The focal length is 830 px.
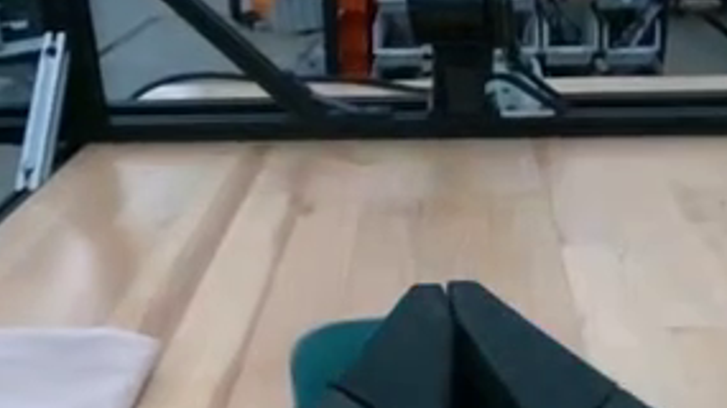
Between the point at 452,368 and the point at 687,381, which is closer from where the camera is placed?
the point at 452,368

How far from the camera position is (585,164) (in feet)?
2.23

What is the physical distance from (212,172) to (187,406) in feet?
1.04

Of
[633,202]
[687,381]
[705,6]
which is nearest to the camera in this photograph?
[687,381]

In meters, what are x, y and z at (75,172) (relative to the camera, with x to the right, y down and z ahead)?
(-0.253, -0.028, 0.722)

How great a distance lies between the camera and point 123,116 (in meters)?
0.81

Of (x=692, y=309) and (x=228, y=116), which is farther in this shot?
(x=228, y=116)

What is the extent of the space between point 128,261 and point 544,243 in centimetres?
28.4

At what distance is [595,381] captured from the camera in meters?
0.07

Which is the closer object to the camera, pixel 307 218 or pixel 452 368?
pixel 452 368

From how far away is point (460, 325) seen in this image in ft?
0.29

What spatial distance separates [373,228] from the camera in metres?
0.60

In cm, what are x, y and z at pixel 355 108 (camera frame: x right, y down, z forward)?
(-0.7, -8.9, 76.0)

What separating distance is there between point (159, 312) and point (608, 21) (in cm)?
198.3

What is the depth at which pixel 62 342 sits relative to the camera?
442 mm

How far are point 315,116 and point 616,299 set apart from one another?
366 mm

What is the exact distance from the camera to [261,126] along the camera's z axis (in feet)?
2.53

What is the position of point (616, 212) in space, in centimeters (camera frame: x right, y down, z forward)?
(18.3, 0.6, 59.8)

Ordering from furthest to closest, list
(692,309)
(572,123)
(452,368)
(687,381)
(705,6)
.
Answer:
(705,6) > (572,123) > (692,309) > (687,381) > (452,368)

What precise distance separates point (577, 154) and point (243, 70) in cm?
30.4

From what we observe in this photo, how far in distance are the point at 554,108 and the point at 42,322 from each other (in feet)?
1.53

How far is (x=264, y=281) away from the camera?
0.53m

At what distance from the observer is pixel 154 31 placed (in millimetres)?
3387
